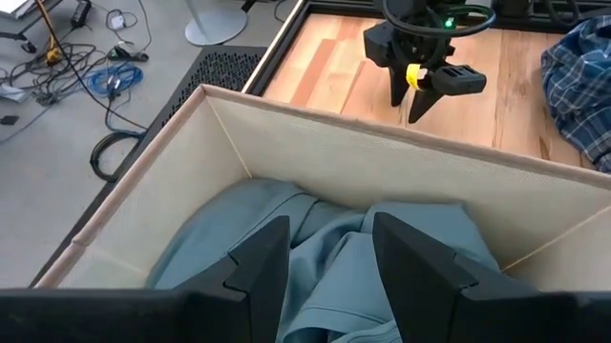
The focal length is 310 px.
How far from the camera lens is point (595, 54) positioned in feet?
1.120

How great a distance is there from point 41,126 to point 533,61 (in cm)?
224.1

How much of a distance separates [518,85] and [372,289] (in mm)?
444

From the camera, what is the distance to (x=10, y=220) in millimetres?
1402

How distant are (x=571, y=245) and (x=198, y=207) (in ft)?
0.960

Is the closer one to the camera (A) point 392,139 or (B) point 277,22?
(A) point 392,139

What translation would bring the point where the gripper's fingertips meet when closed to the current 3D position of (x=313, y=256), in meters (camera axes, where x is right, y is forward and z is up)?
(-0.006, 0.124, -0.043)

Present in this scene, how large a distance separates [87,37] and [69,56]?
0.726 ft

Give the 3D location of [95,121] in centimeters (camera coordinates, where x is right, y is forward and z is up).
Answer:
(-116.8, 168.7, 29.4)

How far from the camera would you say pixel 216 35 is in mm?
1952

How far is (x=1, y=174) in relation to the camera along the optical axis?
156.1 cm

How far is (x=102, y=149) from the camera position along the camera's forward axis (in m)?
1.558

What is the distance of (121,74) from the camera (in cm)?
186.8

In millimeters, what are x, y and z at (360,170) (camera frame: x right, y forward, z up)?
(43, 253, 4)

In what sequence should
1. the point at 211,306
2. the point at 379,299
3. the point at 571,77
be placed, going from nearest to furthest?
the point at 211,306, the point at 379,299, the point at 571,77

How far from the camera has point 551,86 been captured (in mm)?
407

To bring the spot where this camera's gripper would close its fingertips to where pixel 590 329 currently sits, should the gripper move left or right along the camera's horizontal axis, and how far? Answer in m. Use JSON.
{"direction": "right", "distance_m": 0.023}

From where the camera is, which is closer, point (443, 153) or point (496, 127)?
point (443, 153)

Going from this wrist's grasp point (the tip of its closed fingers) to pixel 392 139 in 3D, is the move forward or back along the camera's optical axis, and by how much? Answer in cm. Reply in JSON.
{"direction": "forward", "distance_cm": 10.1}

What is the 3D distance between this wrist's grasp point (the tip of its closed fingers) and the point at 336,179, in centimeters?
17.2

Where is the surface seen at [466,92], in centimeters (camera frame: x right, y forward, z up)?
(17.9, 34.8, 9.3)

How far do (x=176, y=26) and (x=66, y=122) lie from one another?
0.939 meters

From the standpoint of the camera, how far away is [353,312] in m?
0.191

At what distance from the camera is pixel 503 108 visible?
453mm

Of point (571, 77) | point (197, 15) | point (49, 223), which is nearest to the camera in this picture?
point (571, 77)

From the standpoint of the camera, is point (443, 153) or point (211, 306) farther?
point (443, 153)

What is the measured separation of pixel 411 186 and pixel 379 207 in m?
0.032
